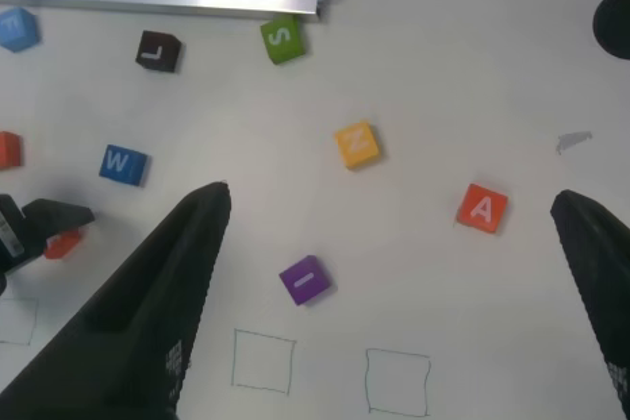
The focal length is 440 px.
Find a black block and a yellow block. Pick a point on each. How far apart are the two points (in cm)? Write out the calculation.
Black block: pixel (160, 47), depth ≈ 37.7 cm
Yellow block: pixel (354, 138), depth ≈ 34.8 cm
Offset across the image ≈ 18.8 cm
Depth offset = 37.7 - 34.8 = 2.9 cm
Straight-line distance = √(offset across the image² + depth offset²) = √(18.8² + 2.9²) = 19.0 cm
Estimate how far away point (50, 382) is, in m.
0.068
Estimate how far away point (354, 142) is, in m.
0.347
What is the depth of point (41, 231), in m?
0.314
